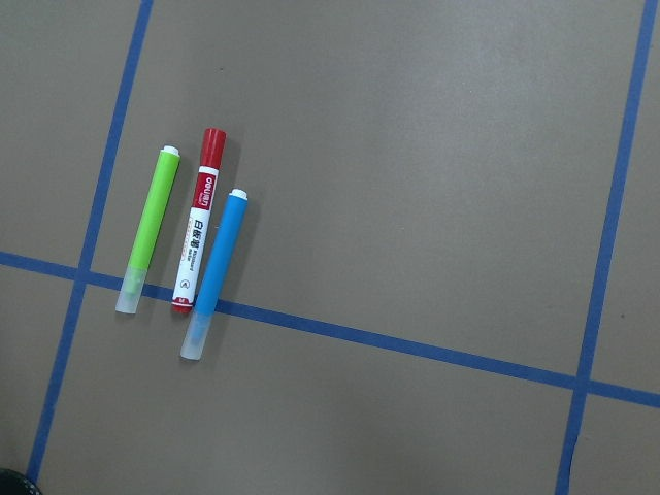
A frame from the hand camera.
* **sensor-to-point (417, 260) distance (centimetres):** 36.8
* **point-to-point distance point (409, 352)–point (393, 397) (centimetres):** 3.6
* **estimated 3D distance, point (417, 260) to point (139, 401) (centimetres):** 24.1
